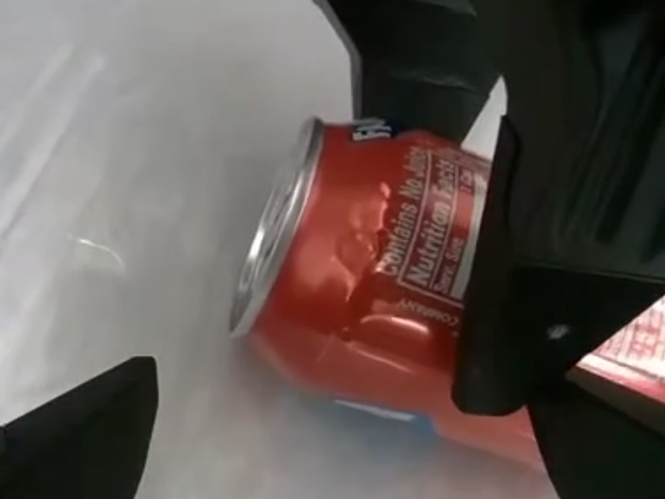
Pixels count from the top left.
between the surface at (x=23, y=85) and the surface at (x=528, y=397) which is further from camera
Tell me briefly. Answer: the surface at (x=23, y=85)
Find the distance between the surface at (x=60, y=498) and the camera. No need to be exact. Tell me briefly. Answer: Roughly 7 centimetres.
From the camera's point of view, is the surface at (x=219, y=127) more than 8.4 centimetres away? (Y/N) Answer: Y
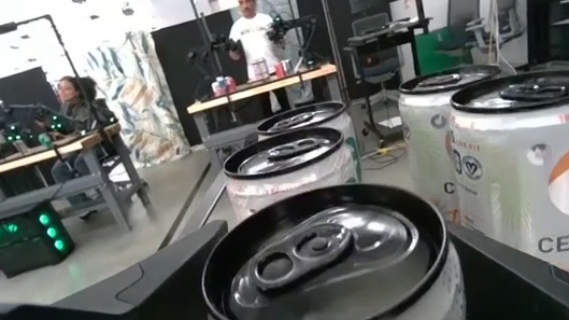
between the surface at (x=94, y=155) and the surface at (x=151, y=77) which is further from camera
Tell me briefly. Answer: the surface at (x=151, y=77)
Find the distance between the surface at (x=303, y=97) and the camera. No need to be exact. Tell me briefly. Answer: Roughly 340 centimetres.
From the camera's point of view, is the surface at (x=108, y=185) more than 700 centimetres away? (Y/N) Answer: N
